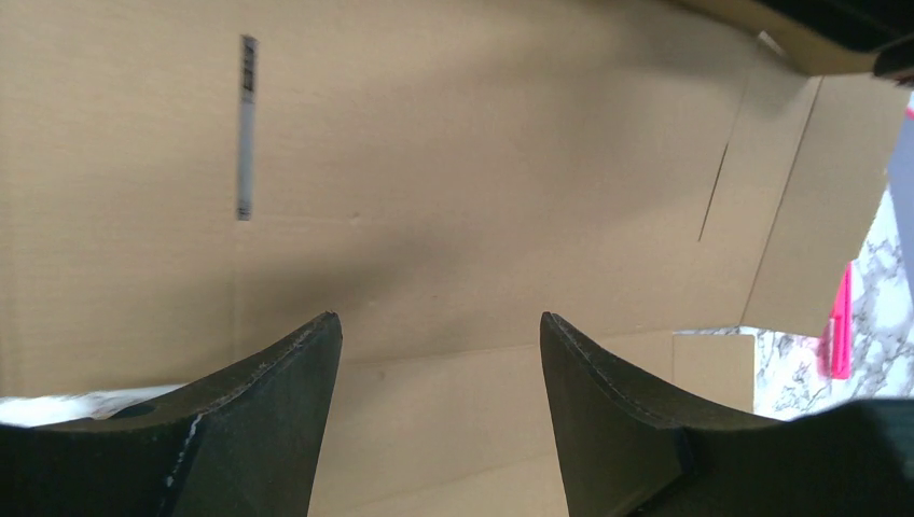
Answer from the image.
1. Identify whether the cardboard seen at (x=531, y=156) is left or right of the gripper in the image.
I'd say right.
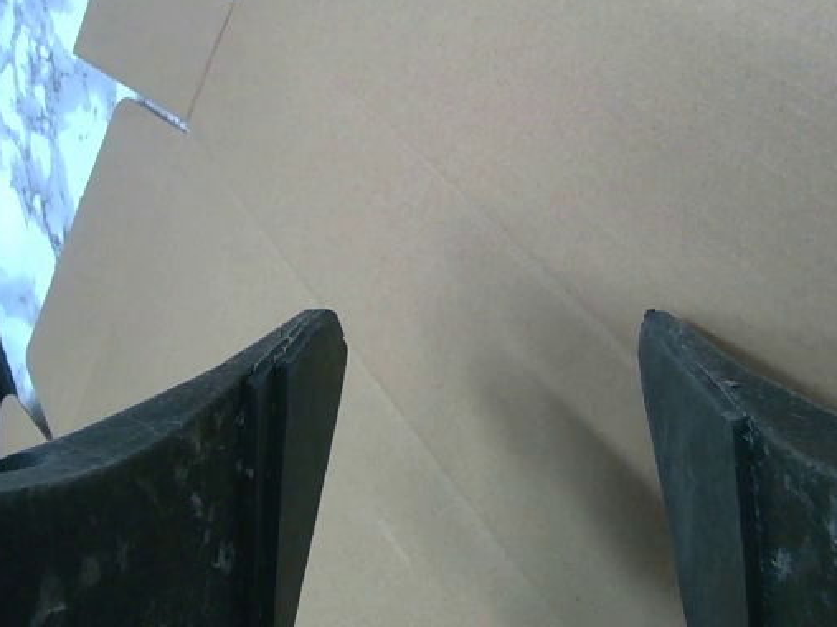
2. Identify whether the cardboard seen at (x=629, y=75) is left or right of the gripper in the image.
I'd say right.
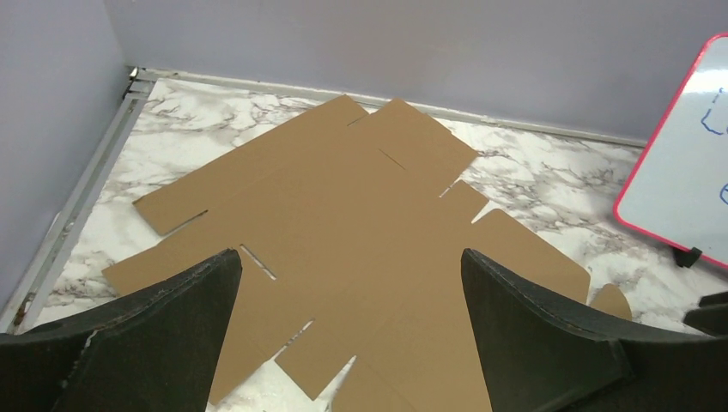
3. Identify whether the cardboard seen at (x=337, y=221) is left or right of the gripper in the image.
I'd say left.
